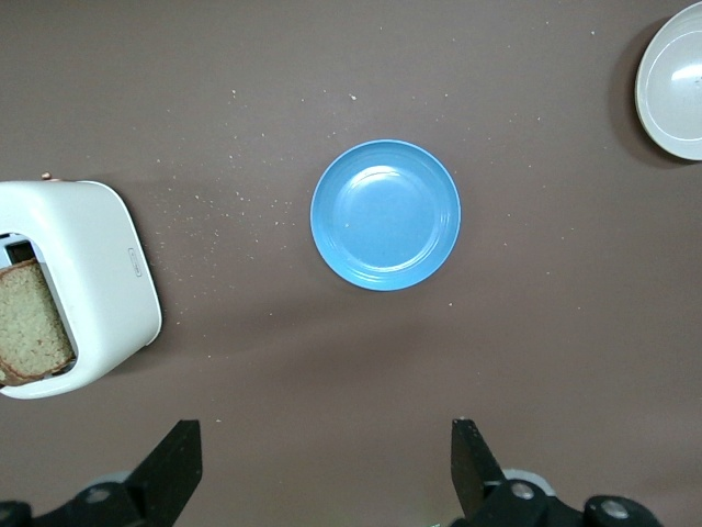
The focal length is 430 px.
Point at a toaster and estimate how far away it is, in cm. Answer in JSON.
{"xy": [74, 225], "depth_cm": 43.7}
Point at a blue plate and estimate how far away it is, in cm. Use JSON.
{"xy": [386, 205], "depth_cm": 57.3}
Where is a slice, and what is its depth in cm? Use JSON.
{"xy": [35, 346], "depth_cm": 40.5}
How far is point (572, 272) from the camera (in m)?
0.61
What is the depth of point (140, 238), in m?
0.57
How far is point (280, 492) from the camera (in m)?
0.65
